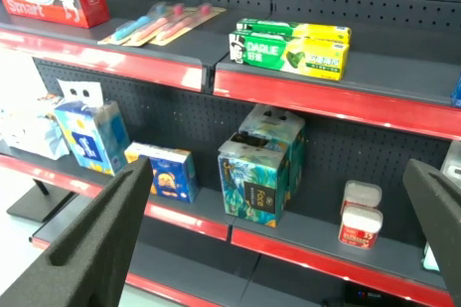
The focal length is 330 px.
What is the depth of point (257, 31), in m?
0.528
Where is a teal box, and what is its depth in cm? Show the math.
Location: (91, 124)
Edge pixels: (84, 104), (107, 173)
Span in the image = sqrt((107 - 84)**2 + (173 - 104)**2) = 73 px
True span ~ 18.1 cm
Depth = focal length * true span / span in the image = 330 * 18.1 / 73 = 81.8 cm
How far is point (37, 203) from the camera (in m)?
1.339
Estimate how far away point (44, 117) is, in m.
0.884
